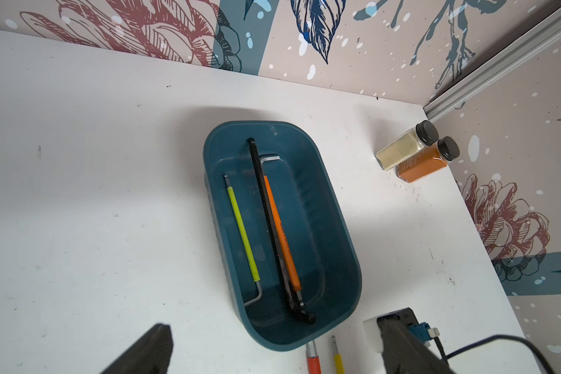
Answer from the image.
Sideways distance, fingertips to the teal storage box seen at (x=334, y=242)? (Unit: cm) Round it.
The TCP must translate sideways to align with the teal storage box seen at (x=334, y=242), by 8cm right.
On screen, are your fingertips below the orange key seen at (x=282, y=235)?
Yes.
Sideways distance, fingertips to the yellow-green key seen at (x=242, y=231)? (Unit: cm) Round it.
The TCP must translate sideways to align with the yellow-green key seen at (x=242, y=231), by 5cm left.
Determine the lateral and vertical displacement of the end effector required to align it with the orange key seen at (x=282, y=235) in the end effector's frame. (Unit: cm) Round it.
Aligning the claw with the orange key seen at (x=282, y=235) in the gripper's frame takes 1cm right and 10cm down.
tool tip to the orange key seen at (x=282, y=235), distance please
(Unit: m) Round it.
Distance from the claw tips to the orange key seen at (x=282, y=235) is estimated at 0.22m.
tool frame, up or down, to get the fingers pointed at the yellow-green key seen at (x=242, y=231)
In gripper coordinates, pointing straight at the yellow-green key seen at (x=242, y=231) requires the gripper to move down.
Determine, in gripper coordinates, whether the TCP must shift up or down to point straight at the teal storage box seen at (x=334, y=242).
In the tool frame, pointing straight at the teal storage box seen at (x=334, y=242) requires the gripper to move down.
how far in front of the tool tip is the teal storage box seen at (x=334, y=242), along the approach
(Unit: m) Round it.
Only counting the approach direction, the teal storage box seen at (x=334, y=242) is forward of the fingertip plane by 0.20m.
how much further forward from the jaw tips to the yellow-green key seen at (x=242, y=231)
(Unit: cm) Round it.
Depth-wise, along the approach, the yellow-green key seen at (x=242, y=231) lies in front of the fingers by 19cm.
